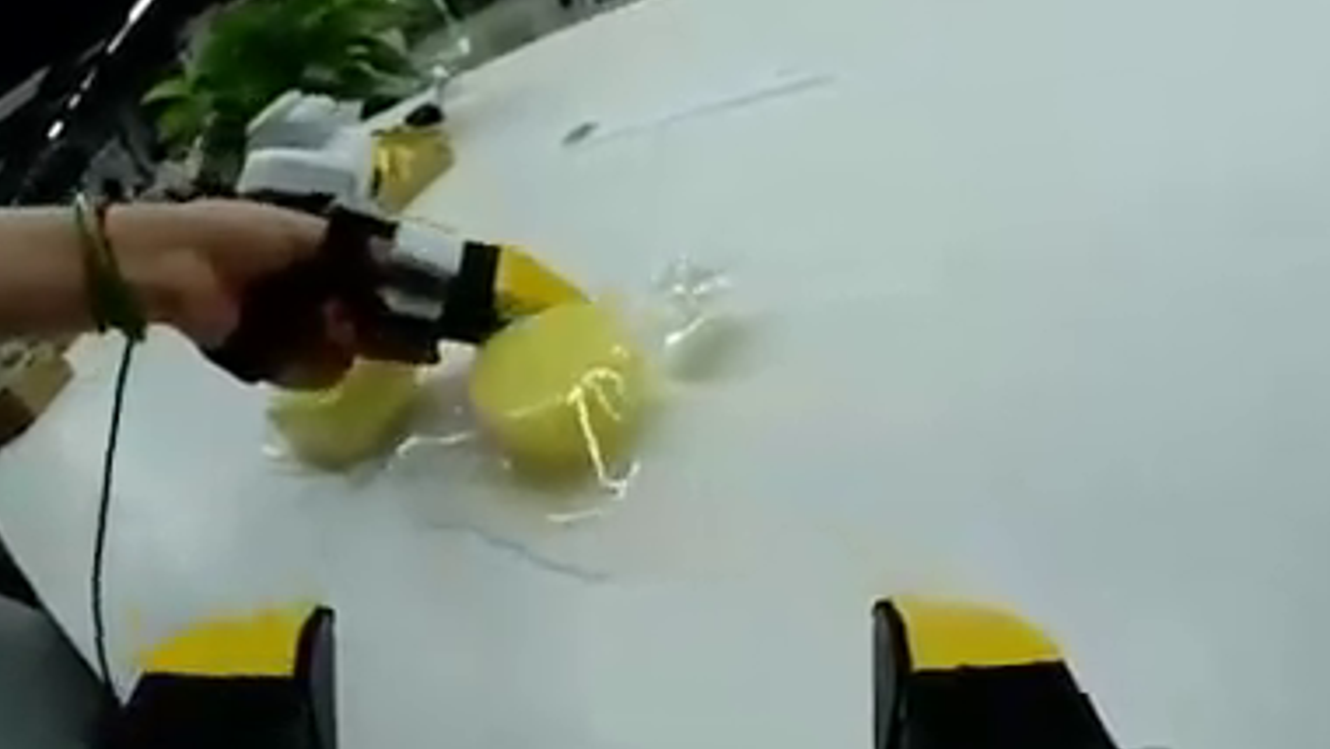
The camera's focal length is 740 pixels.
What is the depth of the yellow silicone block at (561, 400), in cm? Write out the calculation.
Real span ~ 7.4 cm
Edges: (489, 436), (642, 360)
Apparent span = sqrt((642 - 489)**2 + (436 - 360)**2) = 171 px
Depth = focal length * real span / apparent span = 740 * 7.4 / 171 = 32.0 cm
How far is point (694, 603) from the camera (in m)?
0.227
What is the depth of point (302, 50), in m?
0.876
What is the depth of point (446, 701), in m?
0.236
